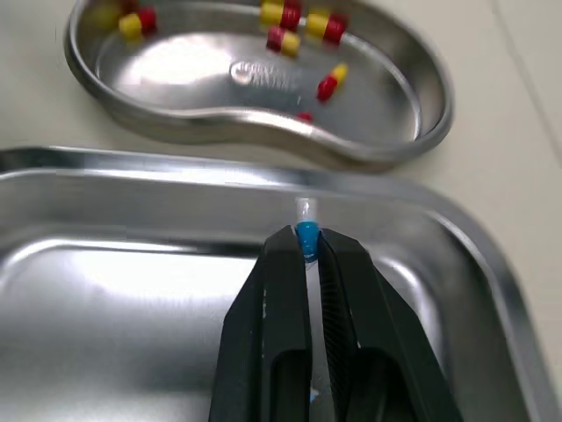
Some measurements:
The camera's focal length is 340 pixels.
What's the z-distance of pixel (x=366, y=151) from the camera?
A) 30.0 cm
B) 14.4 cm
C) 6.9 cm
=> B
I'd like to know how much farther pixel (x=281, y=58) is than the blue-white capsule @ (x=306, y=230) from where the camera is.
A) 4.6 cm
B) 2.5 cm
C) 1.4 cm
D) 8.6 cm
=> D
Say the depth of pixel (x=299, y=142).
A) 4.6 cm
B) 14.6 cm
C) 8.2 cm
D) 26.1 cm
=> B
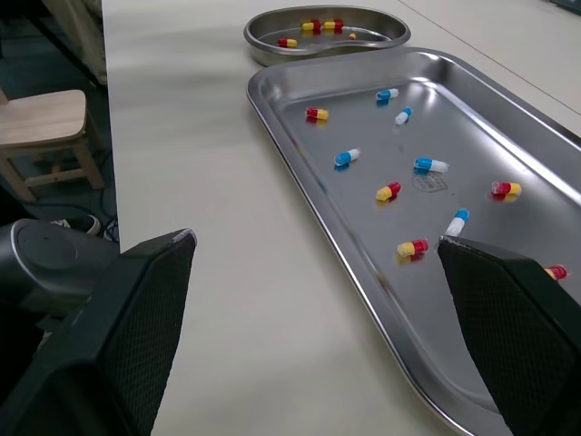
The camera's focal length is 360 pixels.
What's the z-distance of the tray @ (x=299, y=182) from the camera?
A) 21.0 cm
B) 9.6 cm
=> A
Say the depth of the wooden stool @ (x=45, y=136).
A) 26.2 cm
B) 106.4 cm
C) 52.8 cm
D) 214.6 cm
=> B
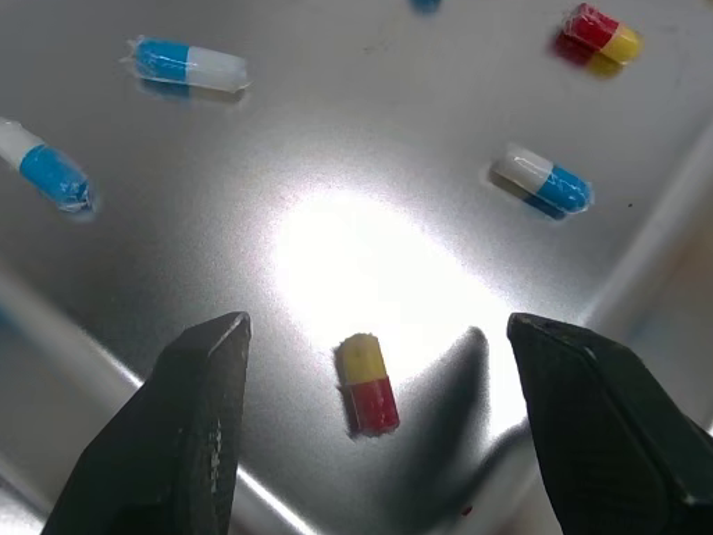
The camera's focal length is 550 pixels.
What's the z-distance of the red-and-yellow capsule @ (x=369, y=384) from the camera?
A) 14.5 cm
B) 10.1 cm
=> B
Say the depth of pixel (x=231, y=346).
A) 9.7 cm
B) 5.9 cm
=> A
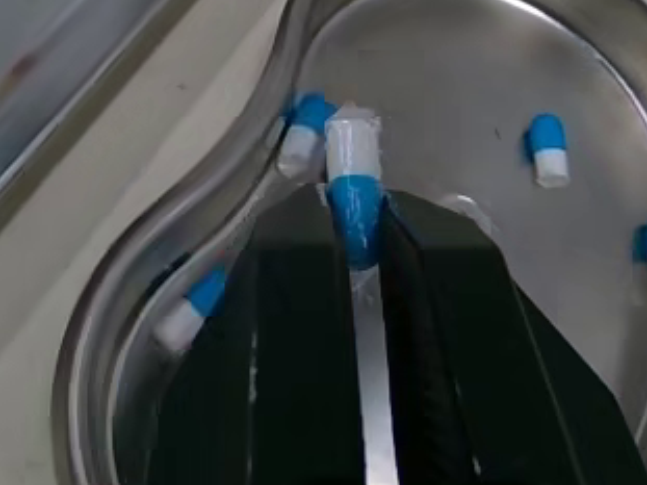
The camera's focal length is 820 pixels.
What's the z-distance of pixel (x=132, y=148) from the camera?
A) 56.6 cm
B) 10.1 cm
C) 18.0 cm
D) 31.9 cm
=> C
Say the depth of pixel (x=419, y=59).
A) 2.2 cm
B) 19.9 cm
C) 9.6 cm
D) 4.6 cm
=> B
